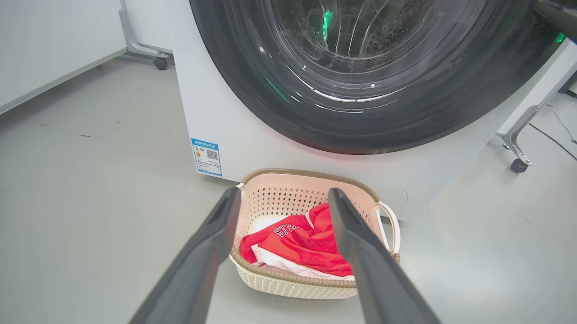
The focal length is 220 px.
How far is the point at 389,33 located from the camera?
291 mm

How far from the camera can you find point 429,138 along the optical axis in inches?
12.17

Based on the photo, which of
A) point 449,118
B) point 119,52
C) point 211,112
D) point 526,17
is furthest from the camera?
point 119,52

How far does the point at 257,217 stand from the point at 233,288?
0.135 metres

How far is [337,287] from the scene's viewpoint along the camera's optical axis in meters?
0.272

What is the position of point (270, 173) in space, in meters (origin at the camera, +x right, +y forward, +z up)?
(-0.036, 0.411, -0.003)

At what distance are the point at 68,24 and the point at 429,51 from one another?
3.435 ft

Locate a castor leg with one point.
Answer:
(519,164)

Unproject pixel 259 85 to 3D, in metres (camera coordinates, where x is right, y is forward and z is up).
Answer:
(-0.043, 0.320, 0.127)

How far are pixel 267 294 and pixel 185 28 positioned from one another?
418 millimetres

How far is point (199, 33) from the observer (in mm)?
299

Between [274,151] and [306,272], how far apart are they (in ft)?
0.735

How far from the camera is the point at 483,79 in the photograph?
0.252 meters

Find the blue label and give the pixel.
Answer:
(206, 156)

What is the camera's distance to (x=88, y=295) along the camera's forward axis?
285 millimetres

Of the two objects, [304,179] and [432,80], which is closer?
[432,80]

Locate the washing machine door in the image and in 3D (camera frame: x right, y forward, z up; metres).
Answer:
(361, 130), at (0.108, 0.331, 0.063)

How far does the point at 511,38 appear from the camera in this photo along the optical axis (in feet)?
0.730

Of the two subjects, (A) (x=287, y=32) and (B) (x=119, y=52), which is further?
(B) (x=119, y=52)

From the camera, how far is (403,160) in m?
0.391
